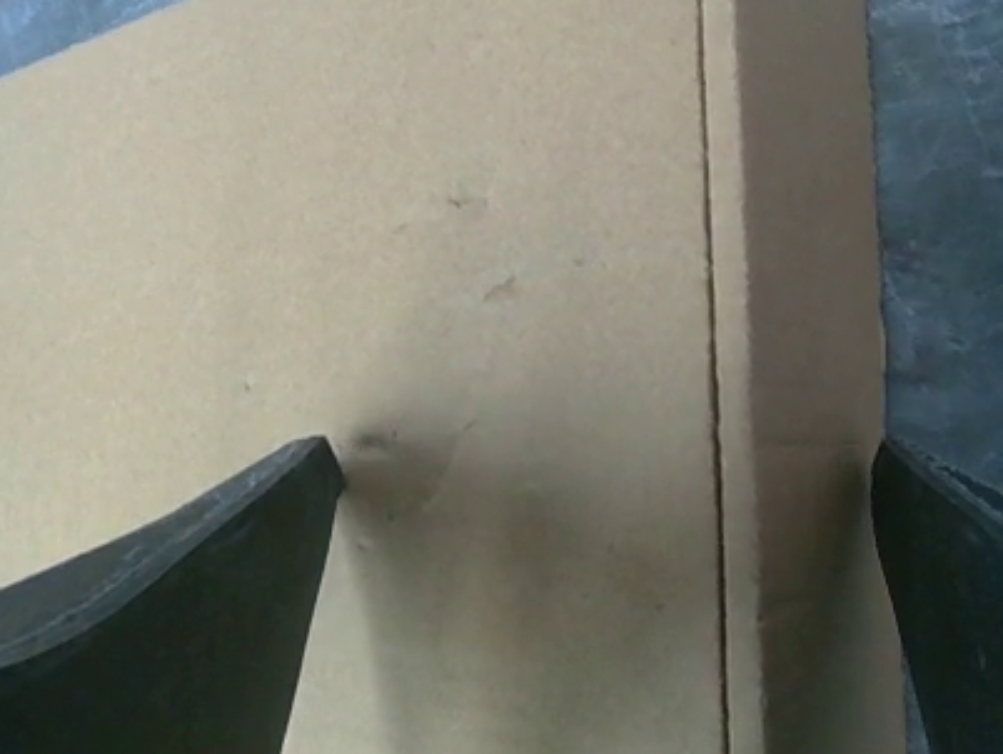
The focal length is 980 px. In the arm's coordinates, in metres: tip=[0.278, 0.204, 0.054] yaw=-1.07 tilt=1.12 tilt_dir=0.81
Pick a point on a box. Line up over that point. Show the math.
Box: at (485, 193)
Spot straight below the gripper: (604, 463)
Gap right in the picture ≈ -0.008 m
Gap up in the picture ≈ 0.038 m
Picture right, in the arm's axes = (cos(yaw), sin(yaw)) = (cos(-1.07), sin(-1.07)) = (0.480, -0.877)
Picture up, in the arm's axes = (-sin(yaw), cos(yaw)) = (0.877, 0.480)
Move = gap right × picture right + gap up × picture up = -0.008 × (0.480, -0.877) + 0.038 × (0.877, 0.480) = (0.029, 0.025) m
Target = tip + move = (0.278, 0.204) + (0.029, 0.025) = (0.307, 0.229) m
Length of the move = √(0.029² + 0.025²) = 0.038 m
Already lined up (within 0.02 m)? 0.038 ≥ 0.02, so no
